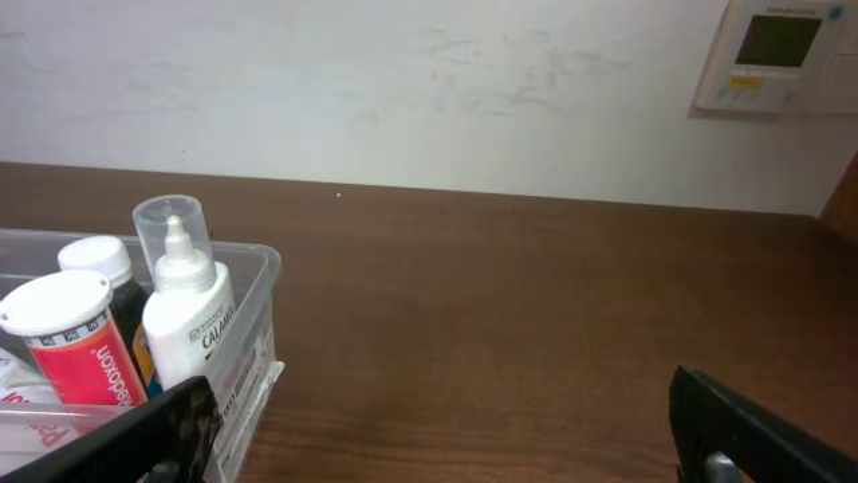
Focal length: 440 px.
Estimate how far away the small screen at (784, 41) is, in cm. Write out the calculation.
True size ≈ 7.9 cm
Edge pixels: (744, 39), (811, 43)
Size in pixels = sqrt((811 - 744)^2 + (43 - 39)^2) = 67 px
Distance from the camera = focal length * true size / size in pixels = 440 * 7.9 / 67 = 51.9 cm
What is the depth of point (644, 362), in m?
0.347
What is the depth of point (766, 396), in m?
0.324
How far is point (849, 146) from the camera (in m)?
0.601
